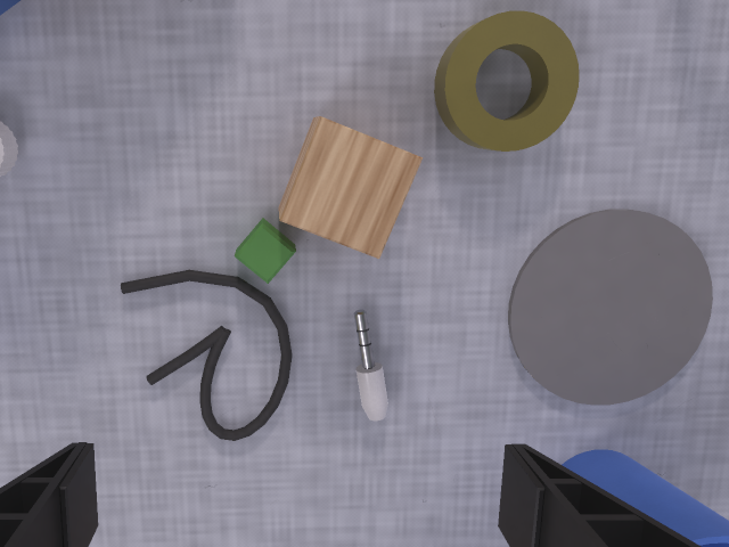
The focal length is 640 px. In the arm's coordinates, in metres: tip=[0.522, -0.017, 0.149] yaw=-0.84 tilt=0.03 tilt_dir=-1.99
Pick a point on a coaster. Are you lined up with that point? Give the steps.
Coaster: at (609, 307)
Spot straight below the gripper: (282, 263)
Gap right in the image ≈ 0.163 m
Gap up in the image ≈ -0.020 m
Image right, in the arm's axes = (cos(yaw), sin(yaw)) = (cos(-0.84), sin(-0.84)) = (0.667, -0.745)
Image up, in the arm's axes = (-sin(yaw), cos(yaw)) = (0.745, 0.667)
Move = gap right × image right + gap up × image up = 0.163 × (0.667, -0.745) + (-0.020) × (0.745, 0.667) = (0.094, -0.135) m
Goal = tip + move = (0.522, -0.017) + (0.094, -0.135) = (0.616, -0.152) m
Distance to move = √(0.094² + (-0.135)²) = 0.165 m
Lined up (within 0.02 m)? 0.165 ≥ 0.02, so no
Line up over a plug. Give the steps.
Plug: at (369, 373)
Spot straight below the gripper: (282, 263)
Gap right in the image ≈ 0.042 m
Gap up in the image ≈ -0.051 m
Image right, in the arm's axes = (cos(yaw), sin(yaw)) = (cos(-0.84), sin(-0.84)) = (0.667, -0.745)
Image up, in the arm's axes = (-sin(yaw), cos(yaw)) = (0.745, 0.667)
Move = gap right × image right + gap up × image up = 0.042 × (0.667, -0.745) + (-0.051) × (0.745, 0.667) = (-0.010, -0.065) m
Goal = tip + move = (0.522, -0.017) + (-0.010, -0.065) = (0.512, -0.082) m
Distance to move = √((-0.010)² + (-0.065)²) = 0.066 m
Lined up to begin with (within 0.02 m)? 0.066 ≥ 0.02, so no
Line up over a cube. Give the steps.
Cube: at (265, 251)
Spot straight below the gripper: (282, 263)
Gap right in the image ≈ -0.008 m
Gap up in the image ≈ 0.010 m
Image right, in the arm's axes = (cos(yaw), sin(yaw)) = (cos(-0.84), sin(-0.84)) = (0.667, -0.745)
Image up, in the arm's axes = (-sin(yaw), cos(yaw)) = (0.745, 0.667)
Move = gap right × image right + gap up × image up = -0.008 × (0.667, -0.745) + 0.010 × (0.745, 0.667) = (0.002, 0.013) m
Goal = tip + move = (0.522, -0.017) + (0.002, 0.013) = (0.524, -0.004) m
Distance to move = √(0.002² + 0.013²) = 0.013 m
Lined up to begin with (within 0.02 m)? 0.013 < 0.02, so yes
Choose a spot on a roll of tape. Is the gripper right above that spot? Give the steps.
Roll of tape: at (546, 83)
Spot straight below the gripper: (282, 263)
Gap right in the image ≈ 0.115 m
Gap up in the image ≈ 0.085 m
Image right, in the arm's axes = (cos(yaw), sin(yaw)) = (cos(-0.84), sin(-0.84)) = (0.667, -0.745)
Image up, in the arm's axes = (-sin(yaw), cos(yaw)) = (0.745, 0.667)
Move = gap right × image right + gap up × image up = 0.115 × (0.667, -0.745) + 0.085 × (0.745, 0.667) = (0.140, -0.029) m
Goal = tip + move = (0.522, -0.017) + (0.140, -0.029) = (0.662, -0.046) m
Distance to move = √(0.140² + (-0.029)²) = 0.143 m
Lined up (within 0.02 m)? 0.143 ≥ 0.02, so no
